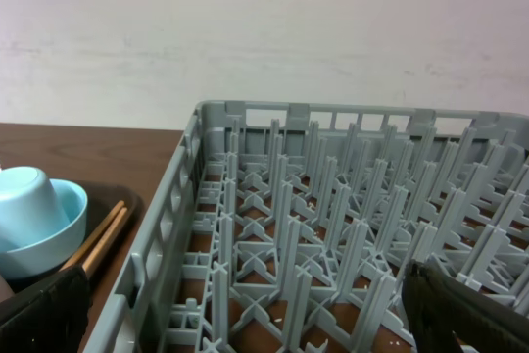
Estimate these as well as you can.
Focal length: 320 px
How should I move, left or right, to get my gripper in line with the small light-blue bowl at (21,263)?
left
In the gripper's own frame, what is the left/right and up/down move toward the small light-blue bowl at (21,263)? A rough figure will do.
left 20 cm, down 12 cm
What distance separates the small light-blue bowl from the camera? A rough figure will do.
around 28 cm
